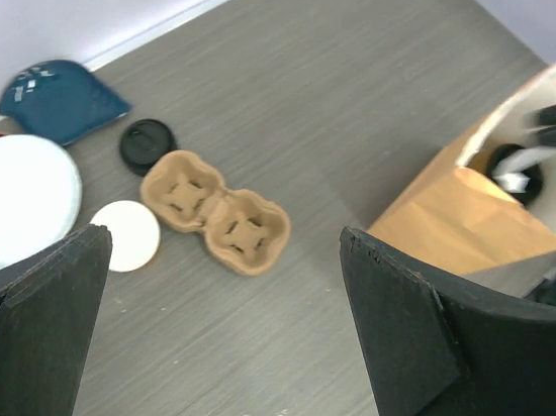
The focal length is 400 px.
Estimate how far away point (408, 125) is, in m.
0.68
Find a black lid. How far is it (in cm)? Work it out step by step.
Pixel: (148, 138)
Edges: (123, 161), (166, 126)
Apparent span = √((166 − 123)² + (161 − 126)²) = 55 px
Actual span ≈ 8.5 cm
Depth = focal length × actual span ÷ apparent span = 400 × 8.5 ÷ 55 = 61.8 cm
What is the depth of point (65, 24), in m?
0.64
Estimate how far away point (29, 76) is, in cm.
64.8
